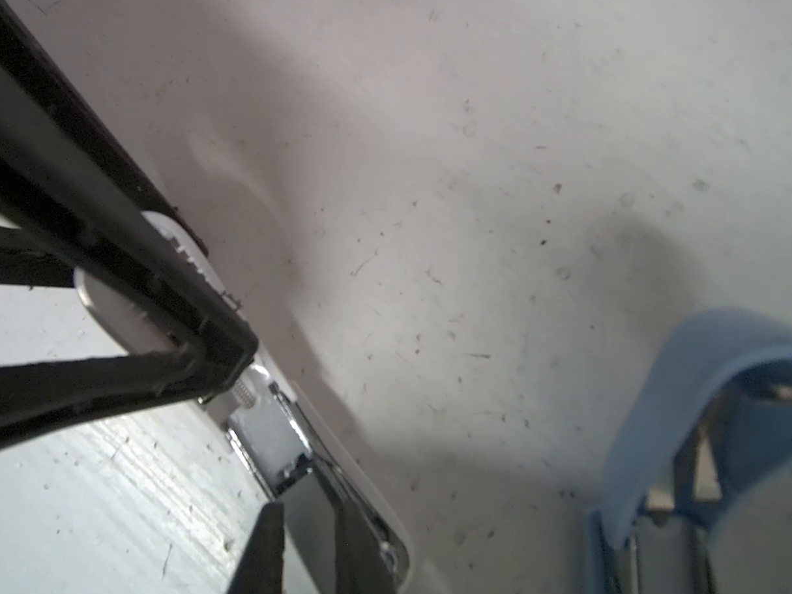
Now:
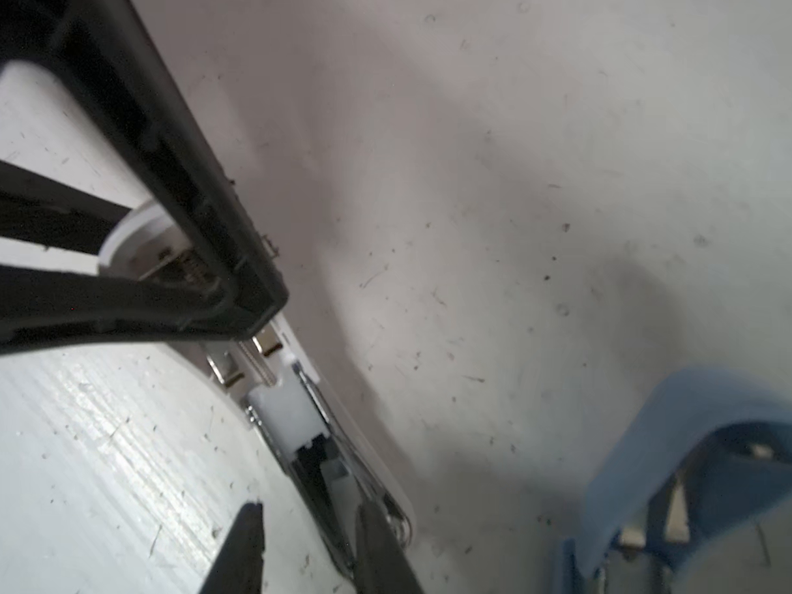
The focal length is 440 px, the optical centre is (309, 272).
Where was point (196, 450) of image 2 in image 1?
[200, 462]
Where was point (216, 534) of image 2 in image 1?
[229, 547]
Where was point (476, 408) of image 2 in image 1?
[484, 385]
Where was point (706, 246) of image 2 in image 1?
[706, 190]
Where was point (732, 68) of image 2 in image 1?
[713, 3]
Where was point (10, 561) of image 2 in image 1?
out of view
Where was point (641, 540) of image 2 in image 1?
[669, 503]
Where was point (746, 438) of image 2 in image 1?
[769, 380]
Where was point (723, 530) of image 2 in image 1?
[756, 482]
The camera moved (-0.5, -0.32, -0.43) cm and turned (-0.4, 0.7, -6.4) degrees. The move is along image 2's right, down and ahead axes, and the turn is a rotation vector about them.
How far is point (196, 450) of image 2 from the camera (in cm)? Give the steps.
Same point in image 1: (200, 462)
Lens distortion: small, but non-square pixels can throw off triangulation
Depth by eye ≈ 13.2 cm
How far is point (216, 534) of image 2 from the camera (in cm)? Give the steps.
Same point in image 1: (229, 547)
Lens distortion: small, but non-square pixels can throw off triangulation
Depth by eye ≈ 12.8 cm
